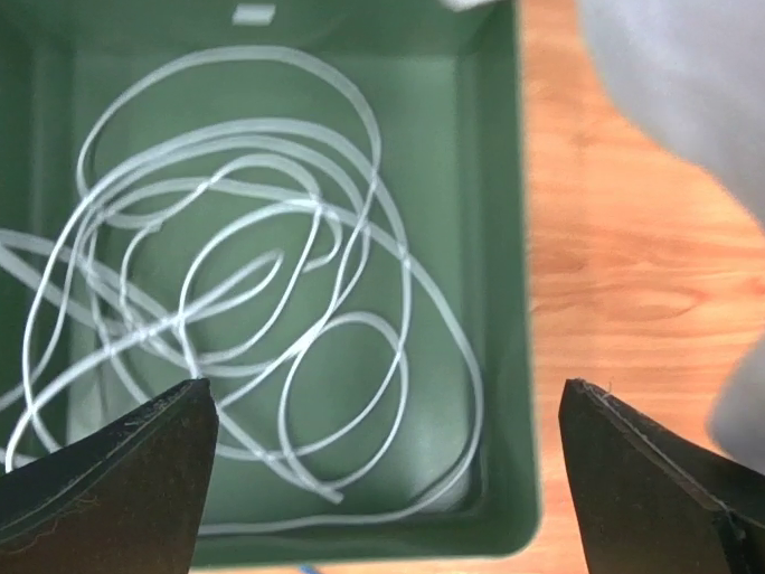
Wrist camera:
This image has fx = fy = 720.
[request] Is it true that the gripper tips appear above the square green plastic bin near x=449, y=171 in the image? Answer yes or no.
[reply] No.
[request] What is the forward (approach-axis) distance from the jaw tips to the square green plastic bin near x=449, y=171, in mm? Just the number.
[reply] 156
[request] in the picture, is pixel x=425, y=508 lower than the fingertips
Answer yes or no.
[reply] Yes.
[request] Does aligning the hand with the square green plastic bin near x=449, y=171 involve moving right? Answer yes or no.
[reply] Yes.
